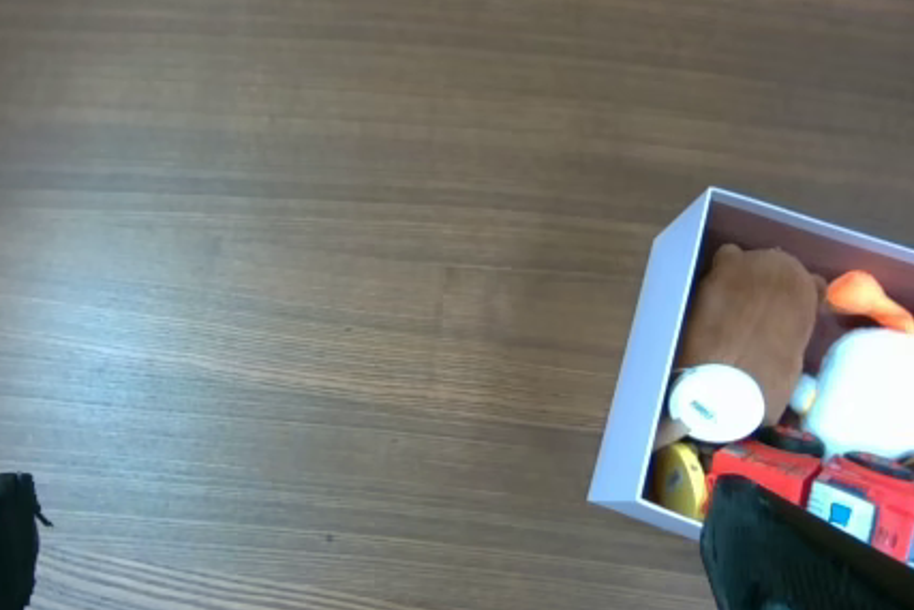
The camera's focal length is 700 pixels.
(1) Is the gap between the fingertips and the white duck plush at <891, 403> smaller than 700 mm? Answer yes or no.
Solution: yes
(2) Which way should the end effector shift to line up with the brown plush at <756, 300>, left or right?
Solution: right
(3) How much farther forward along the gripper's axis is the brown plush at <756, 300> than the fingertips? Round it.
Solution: 28 cm
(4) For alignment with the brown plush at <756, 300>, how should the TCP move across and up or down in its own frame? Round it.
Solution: right: 22 cm; down: 12 cm
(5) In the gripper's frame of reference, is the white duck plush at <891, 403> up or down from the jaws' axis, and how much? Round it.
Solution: down: 18 cm
